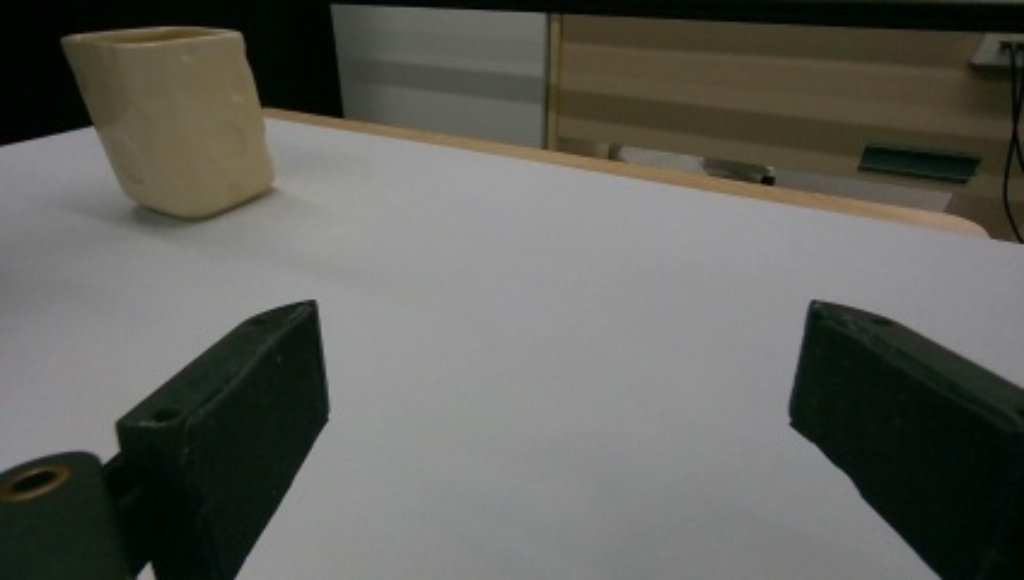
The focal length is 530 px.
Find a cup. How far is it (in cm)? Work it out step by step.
Pixel: (170, 114)
Opposite edges: (101, 136), (257, 95)
Apparent size = √((257 − 101)² + (136 − 95)²) = 161 px
Actual size ≈ 9.9 cm
Depth = focal length × actual size ÷ apparent size = 530 × 9.9 ÷ 161 = 32.6 cm
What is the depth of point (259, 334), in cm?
7.9
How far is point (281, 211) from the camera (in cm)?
36.8
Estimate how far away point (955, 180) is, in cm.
118.6
